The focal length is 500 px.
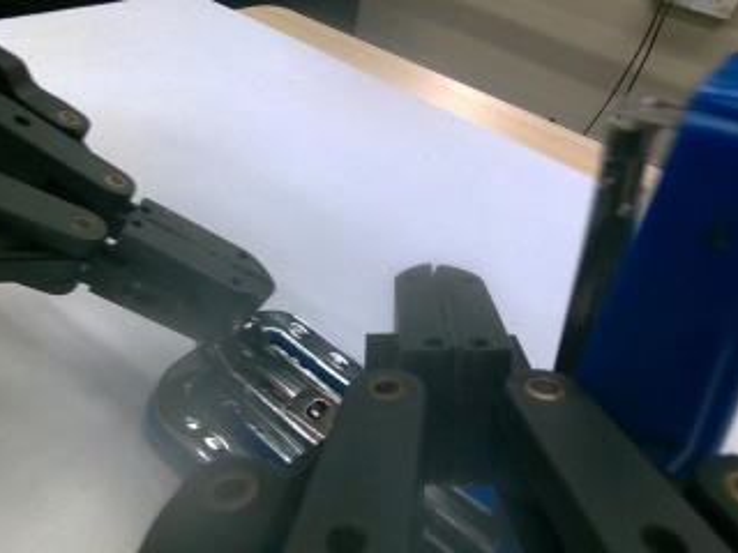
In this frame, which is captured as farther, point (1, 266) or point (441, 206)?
point (441, 206)

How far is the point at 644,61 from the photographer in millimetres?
1153

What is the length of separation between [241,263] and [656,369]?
0.335ft

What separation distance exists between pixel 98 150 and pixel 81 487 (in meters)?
0.177

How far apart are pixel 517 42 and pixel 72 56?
120.6 cm

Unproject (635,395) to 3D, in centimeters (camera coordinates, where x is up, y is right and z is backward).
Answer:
(-1.6, 3.5, -6.5)

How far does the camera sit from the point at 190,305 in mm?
129

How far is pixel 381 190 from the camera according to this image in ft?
0.852

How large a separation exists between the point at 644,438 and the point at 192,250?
106 millimetres

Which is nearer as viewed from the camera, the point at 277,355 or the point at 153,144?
the point at 277,355

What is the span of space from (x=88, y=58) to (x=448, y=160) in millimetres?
241

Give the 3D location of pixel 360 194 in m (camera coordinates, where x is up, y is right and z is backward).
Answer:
(0.042, -0.004, -0.255)

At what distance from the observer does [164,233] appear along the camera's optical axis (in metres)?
0.125

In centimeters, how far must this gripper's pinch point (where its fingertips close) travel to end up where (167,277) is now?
6.4

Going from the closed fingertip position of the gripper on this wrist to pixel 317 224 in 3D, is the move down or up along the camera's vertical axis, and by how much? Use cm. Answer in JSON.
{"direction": "up", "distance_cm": 3.0}

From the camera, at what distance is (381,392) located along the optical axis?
2.70 inches

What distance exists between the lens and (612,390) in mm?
67

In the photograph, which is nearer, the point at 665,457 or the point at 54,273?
the point at 665,457

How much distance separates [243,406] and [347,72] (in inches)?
11.32

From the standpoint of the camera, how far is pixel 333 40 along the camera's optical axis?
447 millimetres

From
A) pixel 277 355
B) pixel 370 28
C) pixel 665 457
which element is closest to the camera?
pixel 665 457

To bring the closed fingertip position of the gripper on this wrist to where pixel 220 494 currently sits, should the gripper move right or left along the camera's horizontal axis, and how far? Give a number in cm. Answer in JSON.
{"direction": "left", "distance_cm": 2.9}

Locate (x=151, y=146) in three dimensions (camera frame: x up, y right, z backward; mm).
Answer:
(68, -113, -264)

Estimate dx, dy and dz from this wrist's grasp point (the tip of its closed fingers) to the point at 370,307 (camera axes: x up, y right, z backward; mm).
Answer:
(-6, -13, -88)

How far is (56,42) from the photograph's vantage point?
1.113 feet

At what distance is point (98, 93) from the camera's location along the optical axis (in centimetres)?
29.7

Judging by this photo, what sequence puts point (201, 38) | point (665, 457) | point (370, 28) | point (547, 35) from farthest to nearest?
1. point (370, 28)
2. point (547, 35)
3. point (201, 38)
4. point (665, 457)
